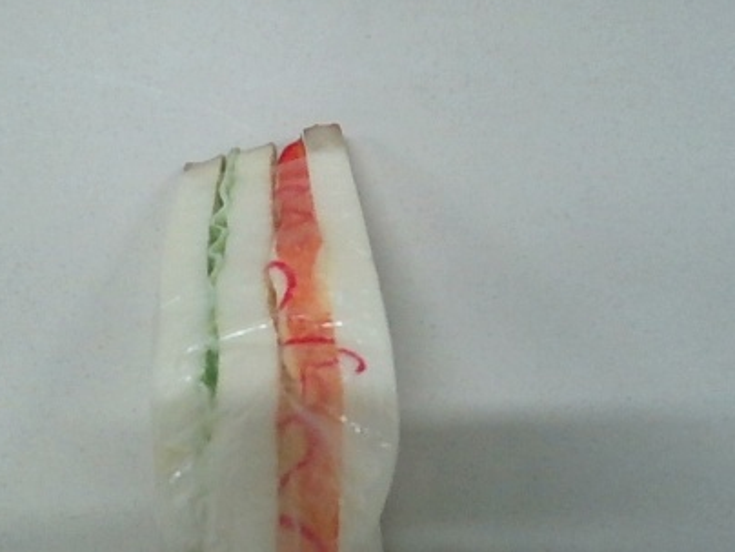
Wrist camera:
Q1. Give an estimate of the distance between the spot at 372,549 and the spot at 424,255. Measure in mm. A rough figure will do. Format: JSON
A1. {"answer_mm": 85}

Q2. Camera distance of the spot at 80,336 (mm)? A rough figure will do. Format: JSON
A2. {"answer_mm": 204}

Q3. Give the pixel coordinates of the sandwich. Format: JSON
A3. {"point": [275, 394]}

